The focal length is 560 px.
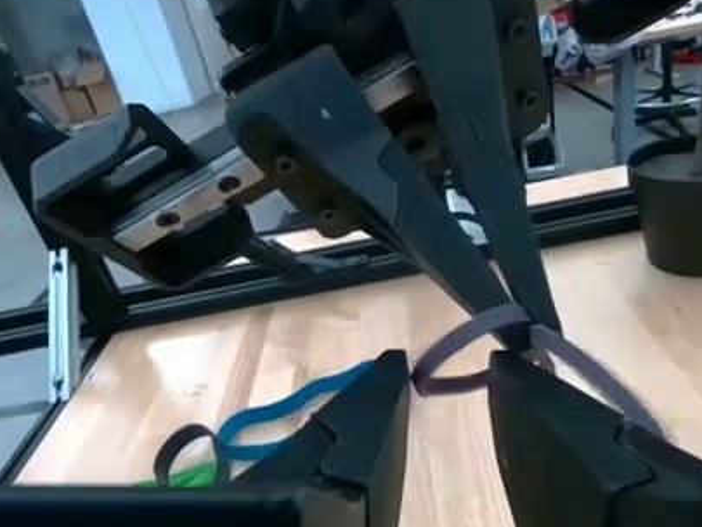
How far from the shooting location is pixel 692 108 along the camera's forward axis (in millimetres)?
2752

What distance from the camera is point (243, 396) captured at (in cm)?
47.1

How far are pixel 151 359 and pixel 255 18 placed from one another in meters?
0.478

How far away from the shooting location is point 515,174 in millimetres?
114

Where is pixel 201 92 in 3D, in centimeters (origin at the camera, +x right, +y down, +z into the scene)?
(-132.3, -152.8, 515.9)

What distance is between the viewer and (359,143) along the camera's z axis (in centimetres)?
12.5

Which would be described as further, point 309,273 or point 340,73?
point 309,273

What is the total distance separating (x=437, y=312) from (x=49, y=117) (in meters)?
0.403

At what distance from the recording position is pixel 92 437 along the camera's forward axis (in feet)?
1.536

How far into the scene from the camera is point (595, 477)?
0.196ft

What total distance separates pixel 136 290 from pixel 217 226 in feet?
1.710

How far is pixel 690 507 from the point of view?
0.044m

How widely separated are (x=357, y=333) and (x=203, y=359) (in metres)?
0.149

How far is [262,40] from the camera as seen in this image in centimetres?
14.0

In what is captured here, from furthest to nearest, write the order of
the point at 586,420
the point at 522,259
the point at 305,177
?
the point at 305,177
the point at 522,259
the point at 586,420

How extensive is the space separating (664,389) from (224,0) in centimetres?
36.2

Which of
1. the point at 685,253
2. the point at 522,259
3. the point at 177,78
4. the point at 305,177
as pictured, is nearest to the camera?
the point at 522,259

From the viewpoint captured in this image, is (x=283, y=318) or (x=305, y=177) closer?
(x=305, y=177)

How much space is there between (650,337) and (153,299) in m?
0.501

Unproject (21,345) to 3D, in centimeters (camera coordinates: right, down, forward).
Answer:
(-36.3, 9.2, 64.3)

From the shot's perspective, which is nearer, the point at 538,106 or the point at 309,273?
the point at 538,106

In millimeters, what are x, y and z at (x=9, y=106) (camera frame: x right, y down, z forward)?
(-298, -137, 514)

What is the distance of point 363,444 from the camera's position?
6.7 cm
